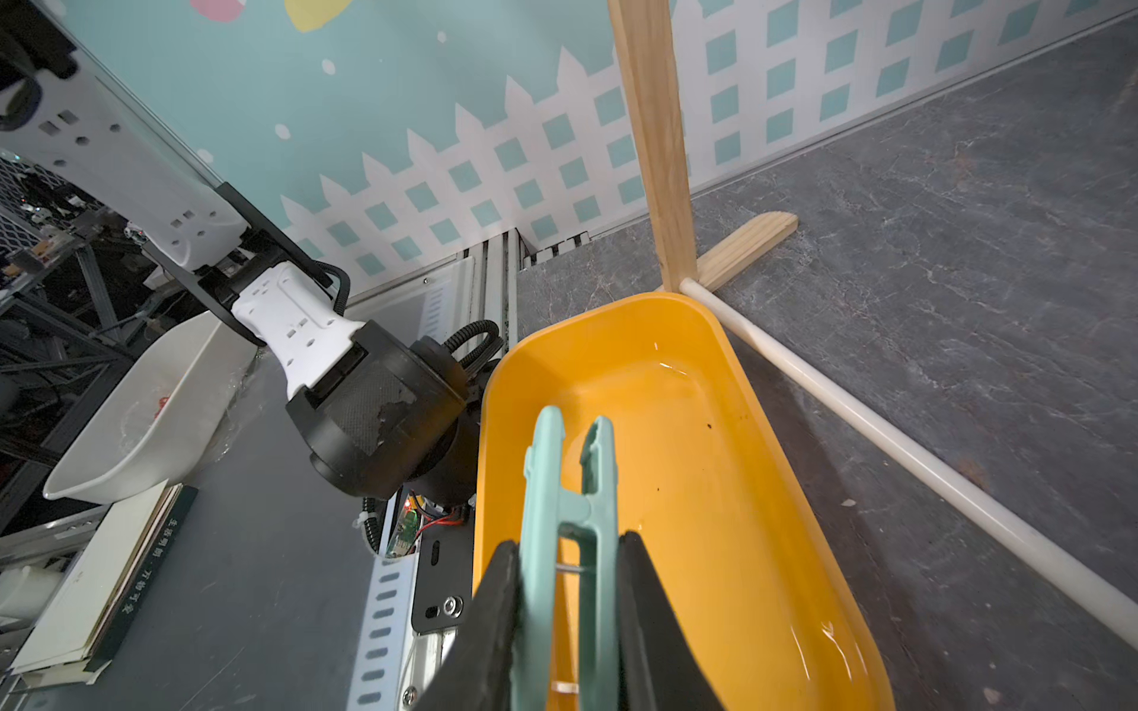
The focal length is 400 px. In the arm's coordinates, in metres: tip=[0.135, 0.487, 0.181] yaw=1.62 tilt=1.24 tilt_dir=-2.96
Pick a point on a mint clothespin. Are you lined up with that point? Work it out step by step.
Mint clothespin: at (541, 468)
Going straight down, the gripper lands at: (562, 571)
Offset right in the picture ≈ 0.002 m
Offset up in the picture ≈ 0.016 m
Picture right, in the arm's axes = (cos(yaw), sin(yaw)) = (cos(1.62), sin(1.62)) = (-0.049, 0.999)
Picture up, in the arm's axes = (-sin(yaw), cos(yaw)) = (-0.999, -0.049)
Move = offset right × picture right + offset up × picture up = 0.002 × (-0.049, 0.999) + 0.016 × (-0.999, -0.049) = (-0.016, 0.001) m
Target = tip + move = (0.135, 0.487) + (-0.016, 0.001) = (0.119, 0.488) m
Distance to move = √((-0.016)² + 0.001²) = 0.016 m
Lined up (within 0.02 m)? 0.016 < 0.02, so yes
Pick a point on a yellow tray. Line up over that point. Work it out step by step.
Yellow tray: at (708, 460)
Going straight down, the gripper lands at: (562, 571)
Offset right in the picture ≈ 0.042 m
Offset up in the picture ≈ 0.099 m
Picture right, in the arm's axes = (cos(yaw), sin(yaw)) = (cos(1.62), sin(1.62)) = (-0.049, 0.999)
Picture up, in the arm's axes = (-sin(yaw), cos(yaw)) = (-0.999, -0.049)
Move = offset right × picture right + offset up × picture up = 0.042 × (-0.049, 0.999) + 0.099 × (-0.999, -0.049) = (-0.101, 0.037) m
Target = tip + move = (0.135, 0.487) + (-0.101, 0.037) = (0.034, 0.524) m
Distance to move = √((-0.101)² + 0.037²) = 0.108 m
Lined up to begin with (within 0.02 m)? 0.108 ≥ 0.02, so no
